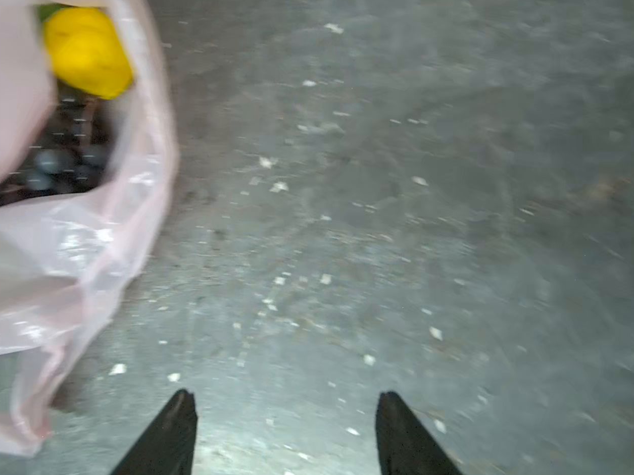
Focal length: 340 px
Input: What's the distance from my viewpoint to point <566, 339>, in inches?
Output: ~9.7 in
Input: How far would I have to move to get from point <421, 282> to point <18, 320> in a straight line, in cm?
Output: ~27.9 cm
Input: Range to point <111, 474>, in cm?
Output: ~6.4 cm
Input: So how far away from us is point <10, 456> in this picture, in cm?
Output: ~28.5 cm
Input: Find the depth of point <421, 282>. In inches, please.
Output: ~10.3 in
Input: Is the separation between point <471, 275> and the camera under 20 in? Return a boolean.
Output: true
